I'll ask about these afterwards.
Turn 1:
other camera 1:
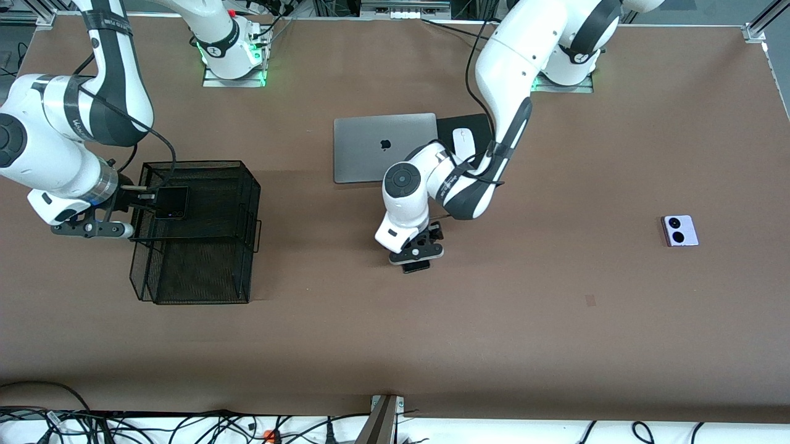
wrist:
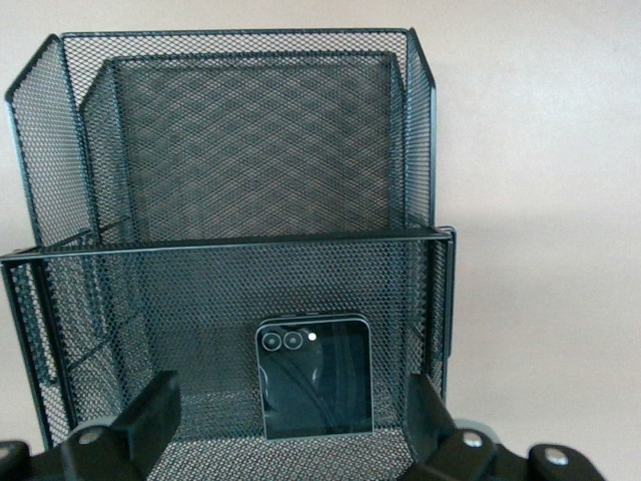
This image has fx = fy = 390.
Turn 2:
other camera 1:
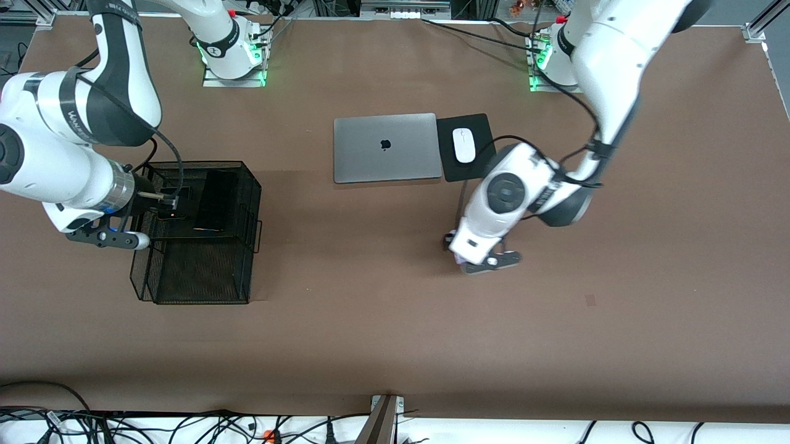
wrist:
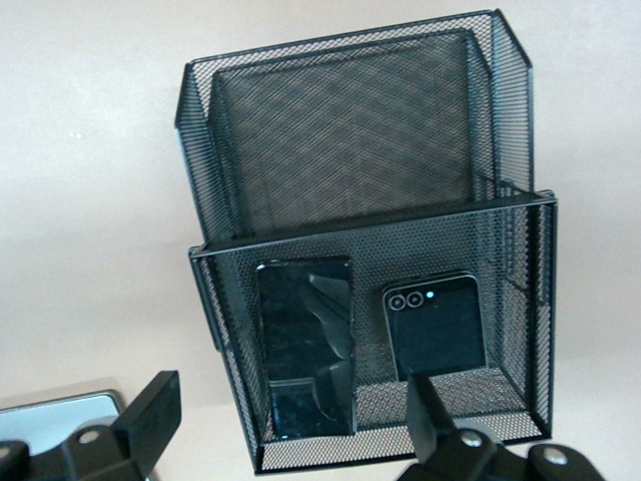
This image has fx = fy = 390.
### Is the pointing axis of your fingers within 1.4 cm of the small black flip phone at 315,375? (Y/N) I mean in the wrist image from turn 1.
N

